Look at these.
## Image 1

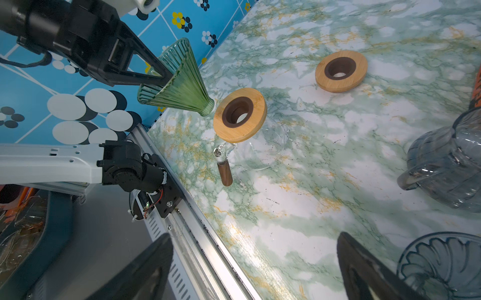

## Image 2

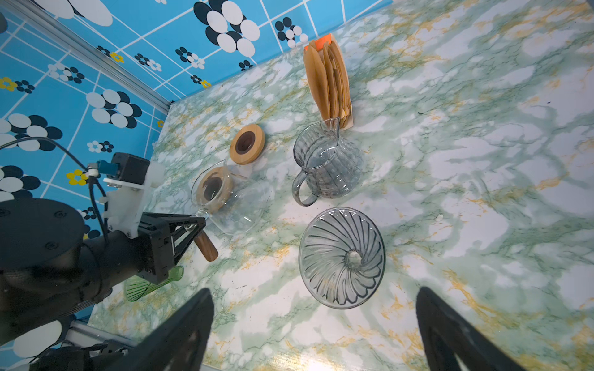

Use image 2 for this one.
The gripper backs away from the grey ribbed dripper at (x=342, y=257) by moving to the left.
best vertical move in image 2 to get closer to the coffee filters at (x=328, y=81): up
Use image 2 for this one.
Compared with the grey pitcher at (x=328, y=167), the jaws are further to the left in the image.
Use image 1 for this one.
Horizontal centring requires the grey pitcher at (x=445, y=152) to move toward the left.
